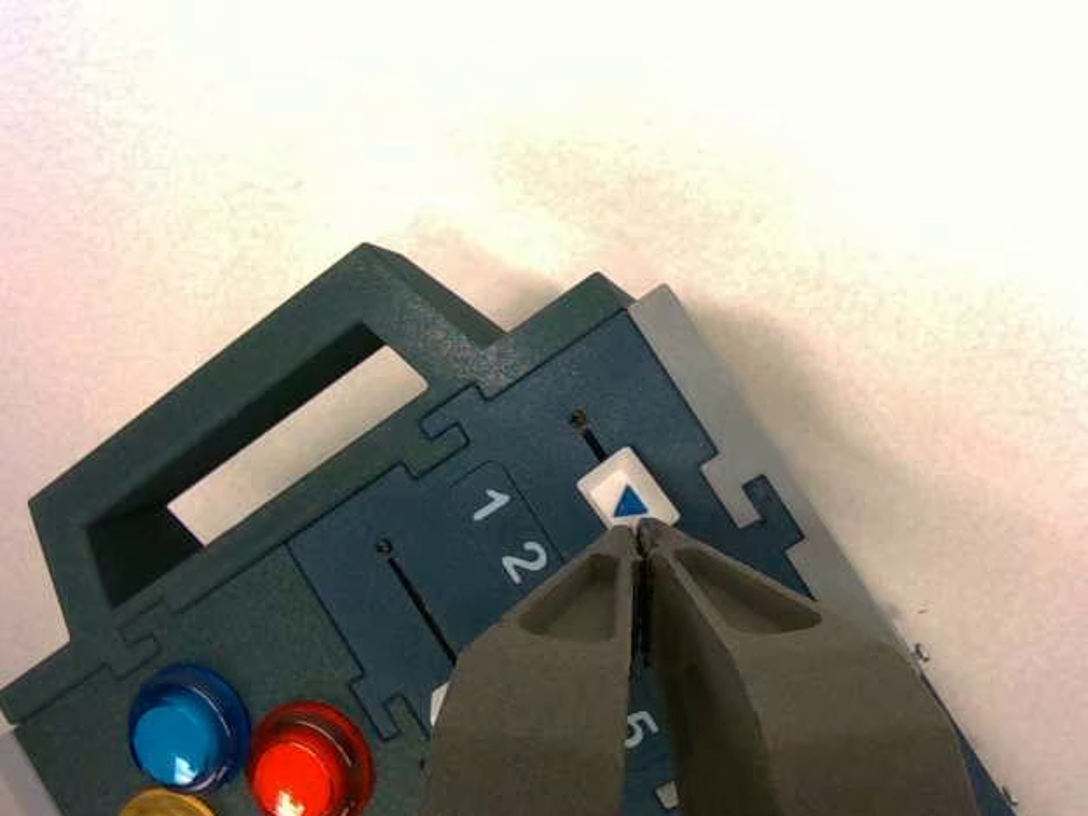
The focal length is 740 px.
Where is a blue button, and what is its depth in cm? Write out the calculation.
Location: (185, 719)
Opposite edges: (189, 665), (189, 790)
Size in pixels = 790 - 665 = 125 px
Physical size ≈ 3.0 cm
Distance from the camera = focal length * physical size / size in pixels = 740 * 3.0 / 125 = 17.8 cm
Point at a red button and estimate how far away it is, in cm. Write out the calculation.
Location: (309, 766)
Opposite edges: (248, 767), (372, 767)
Size in pixels = 372 - 248 = 124 px
Physical size ≈ 2.9 cm
Distance from the camera = focal length * physical size / size in pixels = 740 * 2.9 / 124 = 17.3 cm
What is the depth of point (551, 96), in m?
0.25
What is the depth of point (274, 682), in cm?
18.3
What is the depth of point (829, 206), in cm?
23.5
